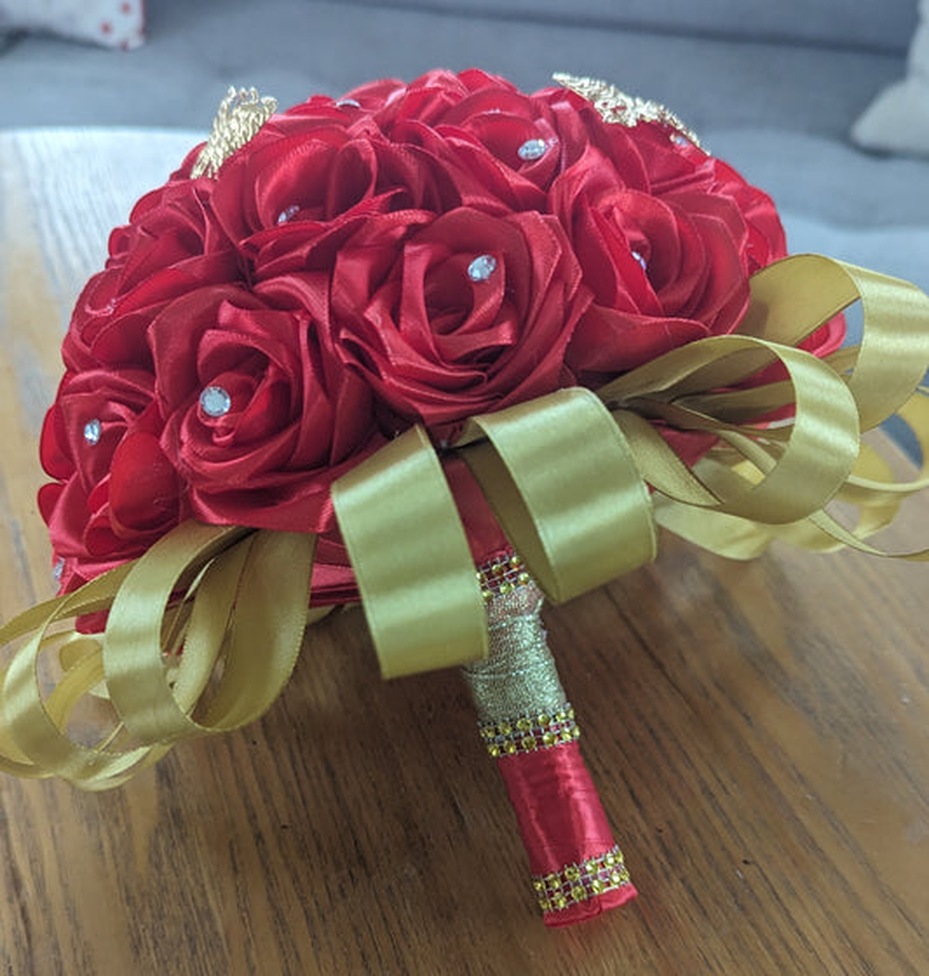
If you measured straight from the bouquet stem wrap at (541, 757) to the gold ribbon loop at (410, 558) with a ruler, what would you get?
Roughly 10.3 cm in a straight line.
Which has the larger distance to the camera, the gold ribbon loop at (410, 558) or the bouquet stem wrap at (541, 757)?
The bouquet stem wrap is the more distant one.
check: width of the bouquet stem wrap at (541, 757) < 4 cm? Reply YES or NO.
YES
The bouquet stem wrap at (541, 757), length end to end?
It comes to about 10.4 cm.
